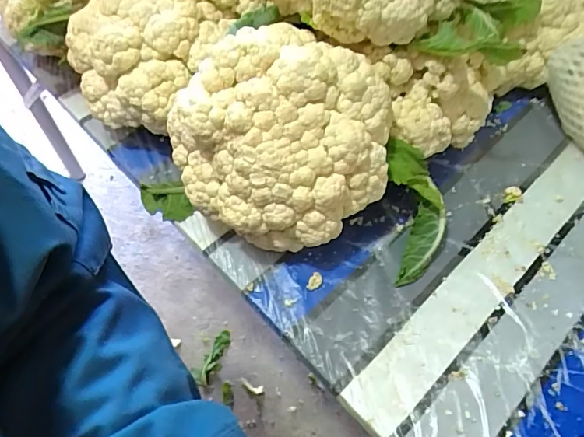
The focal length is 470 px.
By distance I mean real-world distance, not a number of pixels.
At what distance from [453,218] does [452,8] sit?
190 mm

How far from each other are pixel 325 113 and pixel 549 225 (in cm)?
26.0

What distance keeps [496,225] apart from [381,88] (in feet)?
0.63

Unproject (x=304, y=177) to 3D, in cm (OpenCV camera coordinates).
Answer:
(1.0, -3.1, 36.1)

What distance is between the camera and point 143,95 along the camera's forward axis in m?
0.43

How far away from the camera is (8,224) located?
0.26 meters

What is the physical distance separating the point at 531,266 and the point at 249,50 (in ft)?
1.04

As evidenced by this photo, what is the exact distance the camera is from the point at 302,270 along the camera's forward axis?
431 mm

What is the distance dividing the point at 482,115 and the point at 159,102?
30.5 centimetres

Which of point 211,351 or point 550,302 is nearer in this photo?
point 550,302

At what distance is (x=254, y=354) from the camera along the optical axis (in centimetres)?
80.2

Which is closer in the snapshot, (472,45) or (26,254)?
(26,254)

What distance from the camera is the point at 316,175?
1.189 feet

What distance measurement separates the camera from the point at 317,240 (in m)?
0.39

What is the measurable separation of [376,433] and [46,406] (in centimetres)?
23.5

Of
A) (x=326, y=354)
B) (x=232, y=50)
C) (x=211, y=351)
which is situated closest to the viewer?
(x=232, y=50)

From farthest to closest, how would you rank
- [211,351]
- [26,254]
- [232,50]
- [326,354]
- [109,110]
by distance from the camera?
[211,351], [109,110], [326,354], [232,50], [26,254]

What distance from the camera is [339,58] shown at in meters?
0.36

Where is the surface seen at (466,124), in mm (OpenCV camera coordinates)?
(167, -90, 451)

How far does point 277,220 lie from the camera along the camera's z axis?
0.38m

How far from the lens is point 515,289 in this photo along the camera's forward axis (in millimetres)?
423

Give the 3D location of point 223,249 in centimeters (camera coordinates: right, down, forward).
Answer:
(-6.5, 2.9, 44.6)

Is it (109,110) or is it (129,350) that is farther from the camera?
(109,110)
